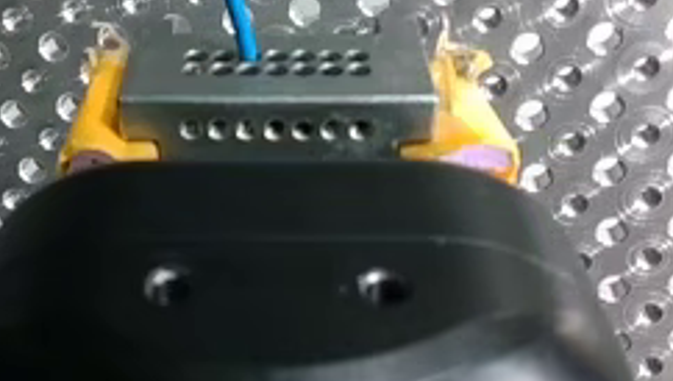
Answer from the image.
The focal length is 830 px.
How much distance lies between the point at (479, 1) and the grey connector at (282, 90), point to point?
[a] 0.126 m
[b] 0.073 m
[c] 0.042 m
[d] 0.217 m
[a] 0.126 m
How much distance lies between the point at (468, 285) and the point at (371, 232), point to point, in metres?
0.011 m
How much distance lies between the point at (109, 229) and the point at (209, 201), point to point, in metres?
0.011 m
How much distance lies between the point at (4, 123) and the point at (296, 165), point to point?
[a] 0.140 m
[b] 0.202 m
[b] 0.202 m
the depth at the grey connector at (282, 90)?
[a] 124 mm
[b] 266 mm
[a] 124 mm
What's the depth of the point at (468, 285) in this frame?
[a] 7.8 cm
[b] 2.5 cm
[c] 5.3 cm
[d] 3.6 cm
[a] 7.8 cm
